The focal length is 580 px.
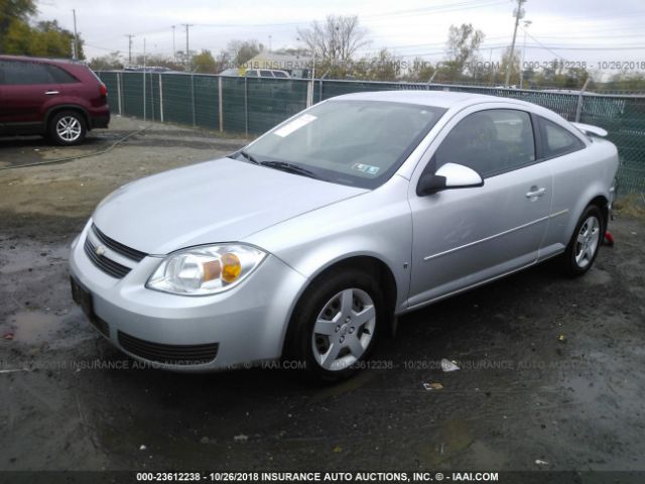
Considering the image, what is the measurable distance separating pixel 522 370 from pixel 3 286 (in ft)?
12.5

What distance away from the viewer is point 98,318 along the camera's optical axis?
295 cm

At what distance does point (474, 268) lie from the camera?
3859 mm

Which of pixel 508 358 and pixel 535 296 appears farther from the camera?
pixel 535 296

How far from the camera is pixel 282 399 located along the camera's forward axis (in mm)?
3092

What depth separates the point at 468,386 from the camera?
10.9 feet

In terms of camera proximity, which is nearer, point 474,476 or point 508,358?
point 474,476

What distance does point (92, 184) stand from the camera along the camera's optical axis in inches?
322

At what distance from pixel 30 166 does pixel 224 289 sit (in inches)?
309

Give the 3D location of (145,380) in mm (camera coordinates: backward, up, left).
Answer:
(-3215, -774, 988)

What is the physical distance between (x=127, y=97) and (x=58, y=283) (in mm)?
17142

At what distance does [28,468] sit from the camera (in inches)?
98.3

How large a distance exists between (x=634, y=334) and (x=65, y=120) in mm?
10573

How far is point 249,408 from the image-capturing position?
300 centimetres

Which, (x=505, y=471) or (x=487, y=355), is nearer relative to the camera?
(x=505, y=471)

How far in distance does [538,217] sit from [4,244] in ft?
15.6

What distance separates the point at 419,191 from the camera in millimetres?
3396

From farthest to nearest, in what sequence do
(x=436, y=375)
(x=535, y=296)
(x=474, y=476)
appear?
(x=535, y=296)
(x=436, y=375)
(x=474, y=476)

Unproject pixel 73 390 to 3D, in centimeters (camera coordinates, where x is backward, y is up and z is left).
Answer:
(-310, -80, 134)

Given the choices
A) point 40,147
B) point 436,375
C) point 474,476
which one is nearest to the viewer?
point 474,476

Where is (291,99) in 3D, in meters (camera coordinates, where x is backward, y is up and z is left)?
(-13.54, 3.36, 0.72)

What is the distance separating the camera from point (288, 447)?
107 inches

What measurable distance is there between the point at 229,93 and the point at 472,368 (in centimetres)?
1318
